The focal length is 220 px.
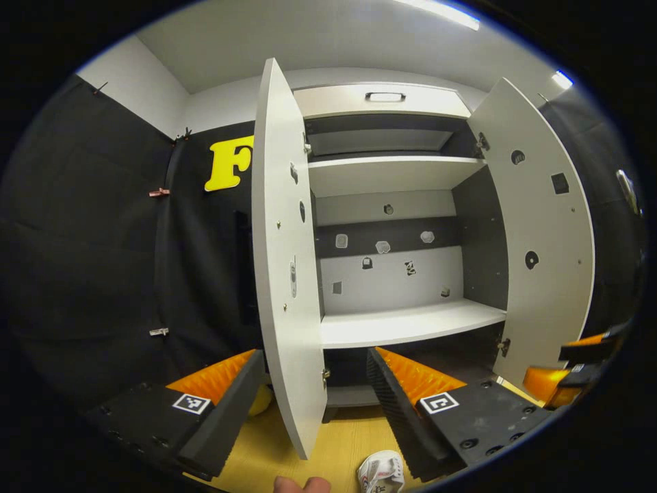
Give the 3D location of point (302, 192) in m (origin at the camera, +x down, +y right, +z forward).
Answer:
(-0.113, -0.046, 0.386)

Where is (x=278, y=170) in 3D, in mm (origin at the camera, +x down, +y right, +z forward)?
(-106, -61, 249)

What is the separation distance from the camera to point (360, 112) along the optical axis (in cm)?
48.7

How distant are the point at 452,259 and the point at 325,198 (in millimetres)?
499

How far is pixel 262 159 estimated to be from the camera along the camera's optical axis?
206 millimetres

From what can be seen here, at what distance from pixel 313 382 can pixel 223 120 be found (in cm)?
145.9

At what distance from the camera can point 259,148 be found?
0.208 m

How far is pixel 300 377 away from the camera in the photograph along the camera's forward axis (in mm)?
244

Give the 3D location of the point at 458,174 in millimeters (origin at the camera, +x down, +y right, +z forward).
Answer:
(-243, 394, 545)

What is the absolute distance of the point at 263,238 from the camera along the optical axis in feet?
0.654

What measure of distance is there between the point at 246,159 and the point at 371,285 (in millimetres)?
864

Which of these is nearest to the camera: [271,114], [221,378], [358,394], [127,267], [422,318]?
[221,378]

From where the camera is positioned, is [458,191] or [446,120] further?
[458,191]

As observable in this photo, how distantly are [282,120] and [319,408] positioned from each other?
59.4 cm

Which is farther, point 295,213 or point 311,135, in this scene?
point 311,135

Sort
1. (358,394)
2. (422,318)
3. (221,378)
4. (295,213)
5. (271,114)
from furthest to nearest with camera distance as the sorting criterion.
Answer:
(422,318) → (358,394) → (295,213) → (271,114) → (221,378)

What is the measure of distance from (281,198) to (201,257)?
0.798 m

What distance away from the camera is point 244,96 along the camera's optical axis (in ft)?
3.380

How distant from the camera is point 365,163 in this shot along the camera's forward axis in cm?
49.6

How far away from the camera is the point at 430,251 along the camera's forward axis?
2.233 feet

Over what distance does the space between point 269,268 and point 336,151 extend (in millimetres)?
664

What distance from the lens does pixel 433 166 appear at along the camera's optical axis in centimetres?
50.2

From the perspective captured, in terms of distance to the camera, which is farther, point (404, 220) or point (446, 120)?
point (404, 220)
